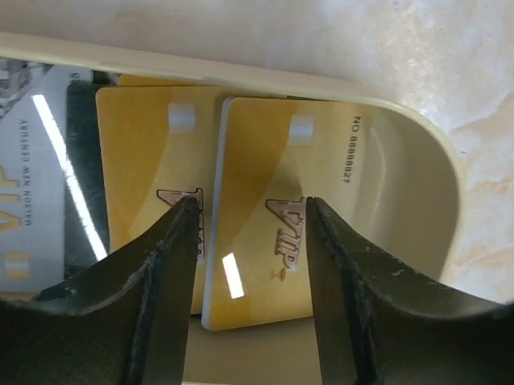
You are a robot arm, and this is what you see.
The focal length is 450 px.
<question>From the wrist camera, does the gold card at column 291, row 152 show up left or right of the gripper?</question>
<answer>right</answer>
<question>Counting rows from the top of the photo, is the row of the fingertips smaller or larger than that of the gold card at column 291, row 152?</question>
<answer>larger</answer>
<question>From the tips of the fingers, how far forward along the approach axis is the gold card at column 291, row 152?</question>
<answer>1.3 centimeters</answer>
